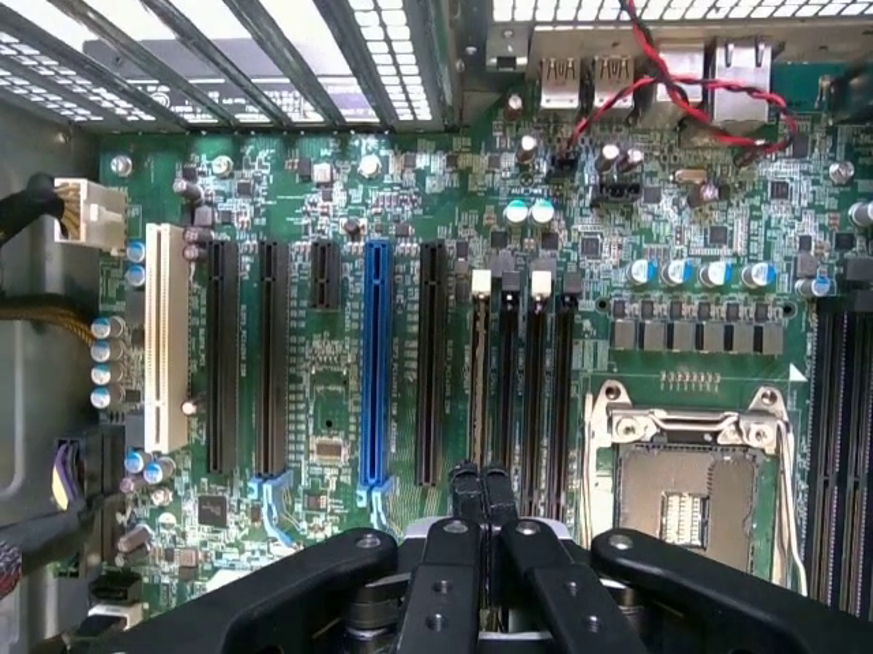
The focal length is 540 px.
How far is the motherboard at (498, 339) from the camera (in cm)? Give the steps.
Physical size ~ 27.0 cm
Edges: (95, 356), (815, 326)
Size in pixels = sqrt((815 - 95)**2 + (356 - 326)**2) = 721 px
Distance = focal length * physical size / size in pixels = 540 * 27.0 / 721 = 20.2 cm
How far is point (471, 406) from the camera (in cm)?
20.2
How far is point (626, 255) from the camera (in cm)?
19.7
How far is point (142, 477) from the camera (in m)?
0.209
